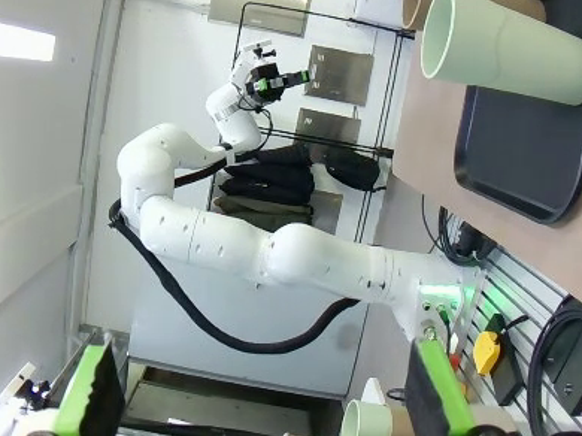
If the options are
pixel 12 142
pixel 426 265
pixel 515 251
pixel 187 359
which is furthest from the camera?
pixel 187 359

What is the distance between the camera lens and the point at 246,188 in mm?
4128

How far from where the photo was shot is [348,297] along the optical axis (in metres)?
1.042

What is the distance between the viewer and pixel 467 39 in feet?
1.387

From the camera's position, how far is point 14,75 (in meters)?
2.694

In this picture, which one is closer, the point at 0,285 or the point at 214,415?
the point at 0,285

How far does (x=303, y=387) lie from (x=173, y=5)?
347.4 centimetres

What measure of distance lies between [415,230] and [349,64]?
1589mm

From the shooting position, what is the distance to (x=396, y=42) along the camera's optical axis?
4.365 meters

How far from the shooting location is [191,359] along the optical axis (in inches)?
175.38

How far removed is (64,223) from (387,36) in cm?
304.8

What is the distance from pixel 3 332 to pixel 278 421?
2851mm

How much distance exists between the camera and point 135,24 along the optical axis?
170.71 inches

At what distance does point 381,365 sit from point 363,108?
2087mm

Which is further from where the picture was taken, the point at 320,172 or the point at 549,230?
the point at 320,172

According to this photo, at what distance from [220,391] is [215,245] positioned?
463.0 centimetres

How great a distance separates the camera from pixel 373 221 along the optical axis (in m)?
4.599

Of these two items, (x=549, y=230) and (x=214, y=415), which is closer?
(x=549, y=230)

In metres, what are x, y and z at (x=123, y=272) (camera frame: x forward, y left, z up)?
(4.737, 1.523, -0.501)

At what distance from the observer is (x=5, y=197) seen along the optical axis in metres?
2.859

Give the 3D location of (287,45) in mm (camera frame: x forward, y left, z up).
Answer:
(4378, 19, 1444)

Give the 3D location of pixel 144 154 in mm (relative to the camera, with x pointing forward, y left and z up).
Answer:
(1029, 288, 125)

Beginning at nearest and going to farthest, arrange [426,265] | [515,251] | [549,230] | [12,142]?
[549,230] < [515,251] < [426,265] < [12,142]
